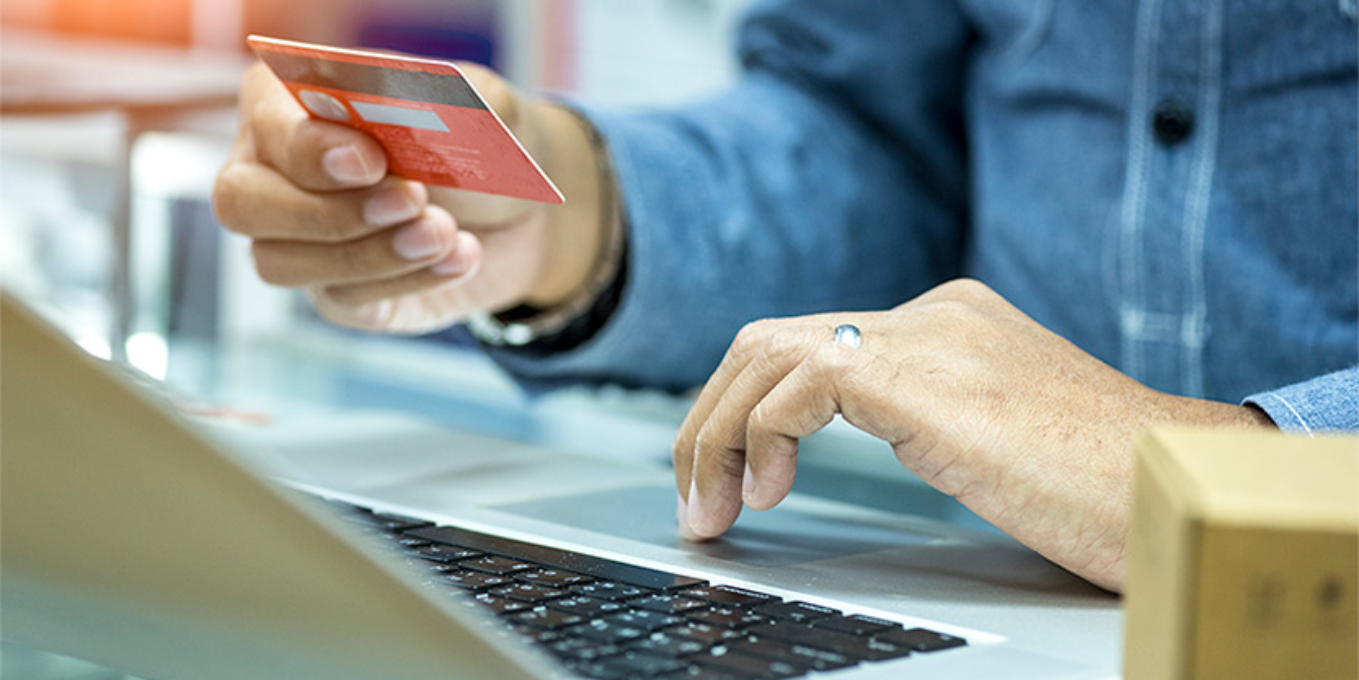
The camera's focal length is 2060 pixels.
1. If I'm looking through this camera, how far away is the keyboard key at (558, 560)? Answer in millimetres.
480 millimetres
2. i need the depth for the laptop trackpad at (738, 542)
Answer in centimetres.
52.1 centimetres
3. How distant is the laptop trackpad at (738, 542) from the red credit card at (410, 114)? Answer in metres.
0.142 metres
